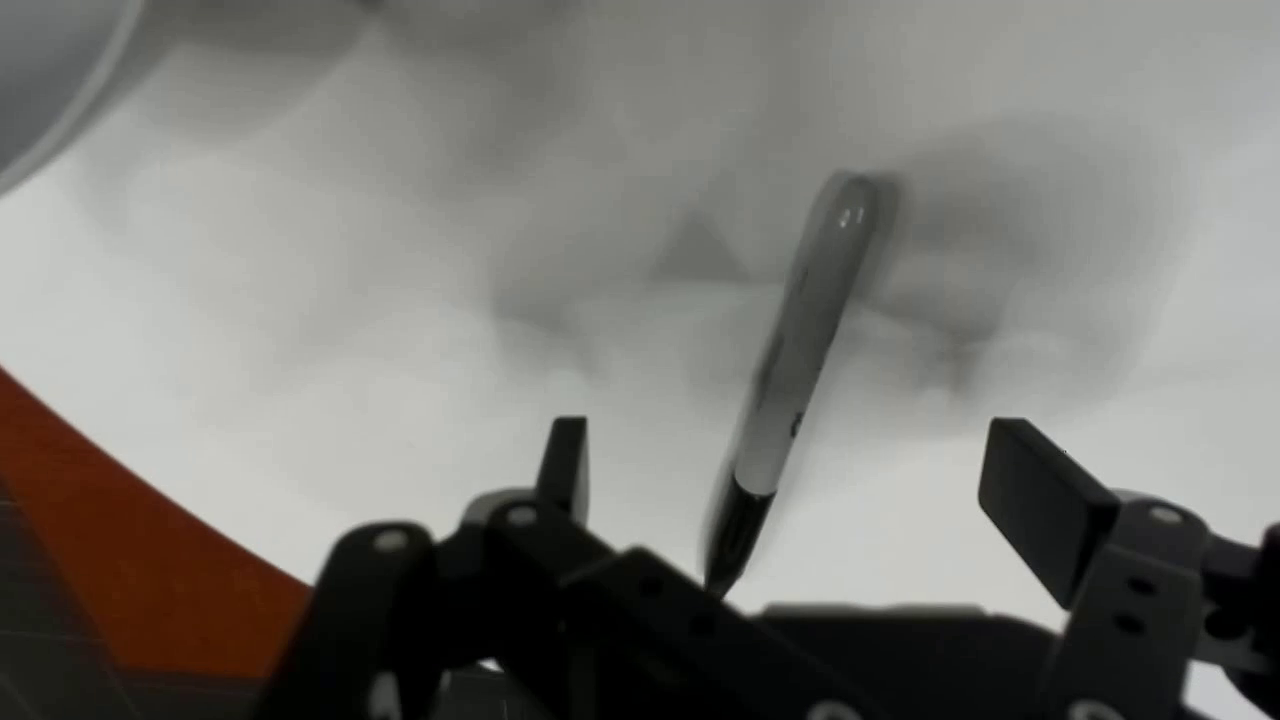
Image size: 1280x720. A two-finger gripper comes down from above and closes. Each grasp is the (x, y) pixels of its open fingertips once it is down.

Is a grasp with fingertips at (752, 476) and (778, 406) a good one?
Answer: No

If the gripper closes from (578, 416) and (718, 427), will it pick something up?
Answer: No

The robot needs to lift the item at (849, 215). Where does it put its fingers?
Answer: [[706, 416], [836, 436]]

